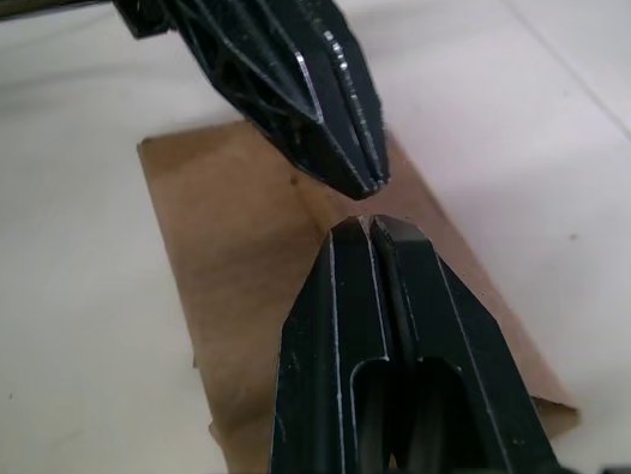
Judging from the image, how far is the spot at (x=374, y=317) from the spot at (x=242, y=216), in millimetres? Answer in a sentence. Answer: The distance separating the spot at (x=374, y=317) and the spot at (x=242, y=216) is roughly 77 mm.
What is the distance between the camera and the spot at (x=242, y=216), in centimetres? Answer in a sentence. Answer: In this image, the depth of the spot at (x=242, y=216) is roughly 13.5 cm.
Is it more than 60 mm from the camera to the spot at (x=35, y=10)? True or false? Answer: true
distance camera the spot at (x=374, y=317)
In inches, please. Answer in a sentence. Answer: Relative to the camera, the spot at (x=374, y=317) sits at a depth of 2.6 in.
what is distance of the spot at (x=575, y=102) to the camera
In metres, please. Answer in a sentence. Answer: From the viewpoint of this photo, the spot at (x=575, y=102) is 0.229 m away.
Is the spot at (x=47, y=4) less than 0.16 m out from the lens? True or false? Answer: true
